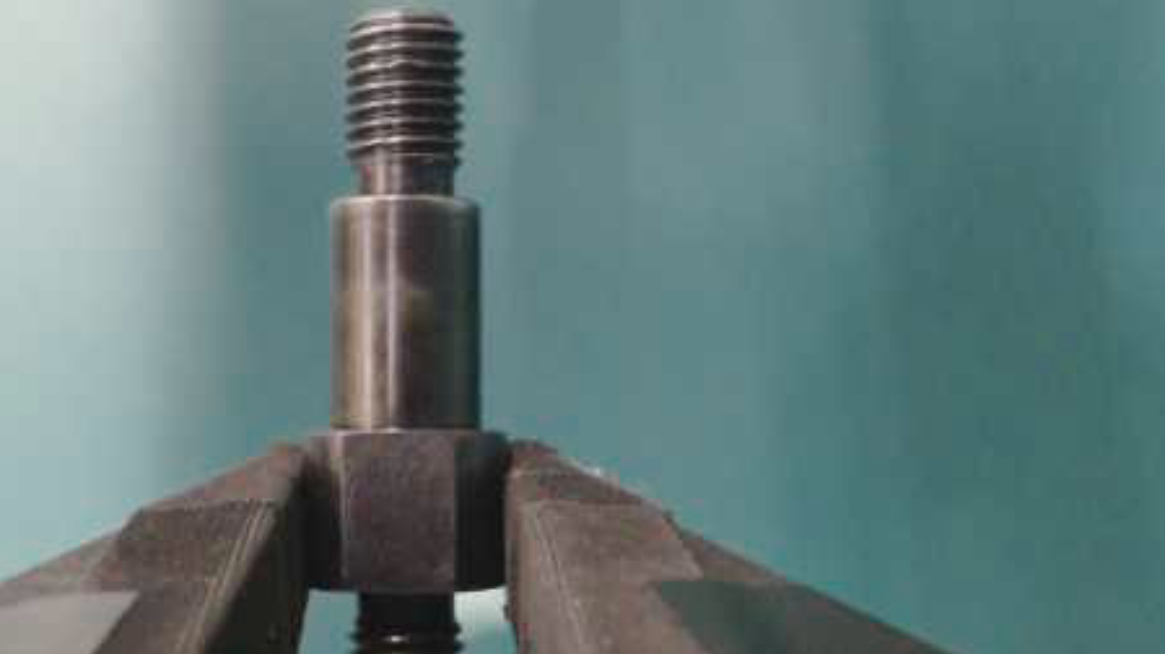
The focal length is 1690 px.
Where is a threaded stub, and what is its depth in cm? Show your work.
Location: (398, 50)
Opposite edges: (403, 11), (403, 159)
Apparent span = 159 − 11 = 148 px
True span ≈ 1.3 cm
Distance = focal length × true span ÷ apparent span = 1690 × 1.3 ÷ 148 = 14.8 cm
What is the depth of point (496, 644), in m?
0.21
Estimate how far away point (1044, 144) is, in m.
0.22
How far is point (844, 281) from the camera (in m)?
0.22
